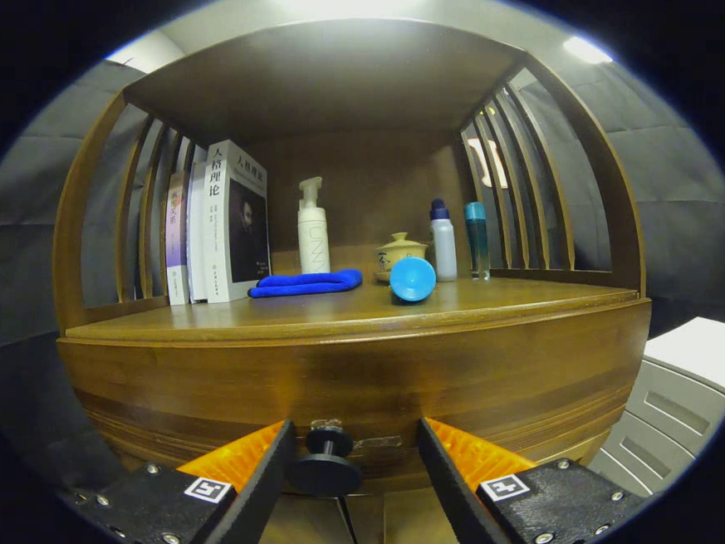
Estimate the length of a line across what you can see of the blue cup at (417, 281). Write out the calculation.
Actual span ~ 3.2 cm
Opposite edges: (389, 281), (436, 281)
Apparent span = 436 - 389 = 47 px
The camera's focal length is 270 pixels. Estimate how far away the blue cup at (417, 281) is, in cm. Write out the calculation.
Distance from the camera = focal length * actual span / apparent span = 270 * 3.2 / 47 = 18.4 cm
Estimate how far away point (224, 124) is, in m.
0.337
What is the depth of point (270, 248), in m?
0.483
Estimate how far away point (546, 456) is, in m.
0.139
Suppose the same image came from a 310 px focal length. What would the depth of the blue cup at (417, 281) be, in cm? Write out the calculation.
Distance from the camera = focal length * actual span / apparent span = 310 * 3.2 / 47 = 21.1 cm
